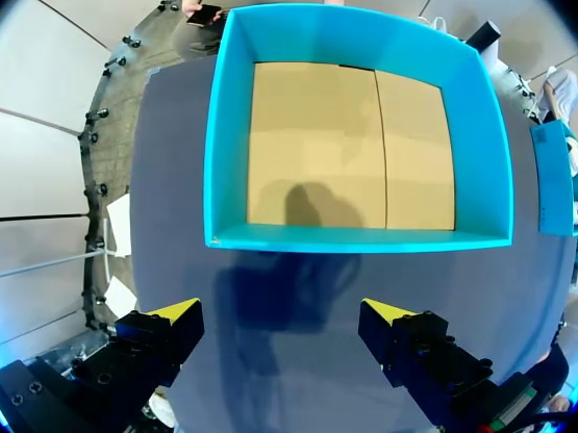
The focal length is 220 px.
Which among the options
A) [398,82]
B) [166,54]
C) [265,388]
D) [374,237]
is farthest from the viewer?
[166,54]

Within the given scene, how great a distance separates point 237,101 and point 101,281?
1.751 m

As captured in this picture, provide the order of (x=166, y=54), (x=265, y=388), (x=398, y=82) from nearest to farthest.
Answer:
(x=398, y=82)
(x=265, y=388)
(x=166, y=54)

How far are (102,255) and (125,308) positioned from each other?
42.0cm

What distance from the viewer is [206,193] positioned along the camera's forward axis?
18.6 centimetres

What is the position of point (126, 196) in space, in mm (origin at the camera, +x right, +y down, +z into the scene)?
(-1020, -132, 1109)

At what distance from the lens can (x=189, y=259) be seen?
33.4 centimetres

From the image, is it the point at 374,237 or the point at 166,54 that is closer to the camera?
the point at 374,237

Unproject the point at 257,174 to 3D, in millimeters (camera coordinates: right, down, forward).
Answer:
(-46, -63, 322)

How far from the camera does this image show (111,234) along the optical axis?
1.138 m

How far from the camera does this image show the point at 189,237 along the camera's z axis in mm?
333

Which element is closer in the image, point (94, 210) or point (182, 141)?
point (182, 141)

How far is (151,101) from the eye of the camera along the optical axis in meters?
0.328

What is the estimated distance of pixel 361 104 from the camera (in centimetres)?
31.2

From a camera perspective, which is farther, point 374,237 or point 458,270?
point 458,270

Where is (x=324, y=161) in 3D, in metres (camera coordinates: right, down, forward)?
(0.053, -0.081, 0.318)

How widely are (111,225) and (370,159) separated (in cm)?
154.8

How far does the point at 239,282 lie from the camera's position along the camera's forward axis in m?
0.332

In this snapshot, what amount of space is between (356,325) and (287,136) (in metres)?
0.324

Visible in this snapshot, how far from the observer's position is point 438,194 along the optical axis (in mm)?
312

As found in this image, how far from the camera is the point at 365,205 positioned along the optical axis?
0.319 meters

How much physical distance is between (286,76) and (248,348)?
471mm

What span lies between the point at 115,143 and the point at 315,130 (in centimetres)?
155.5
